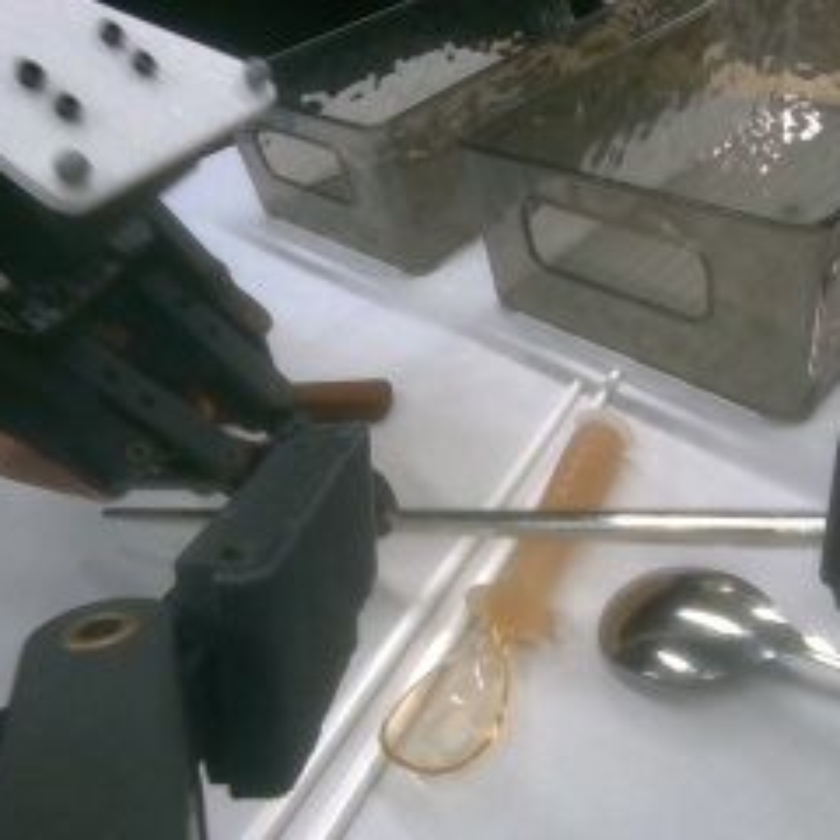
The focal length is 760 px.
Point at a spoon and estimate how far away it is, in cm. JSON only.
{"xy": [694, 624], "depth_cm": 20.5}
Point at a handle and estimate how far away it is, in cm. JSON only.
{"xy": [509, 600], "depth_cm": 21.5}
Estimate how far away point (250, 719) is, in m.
0.070
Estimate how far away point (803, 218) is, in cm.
35.6
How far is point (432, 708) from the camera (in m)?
0.199
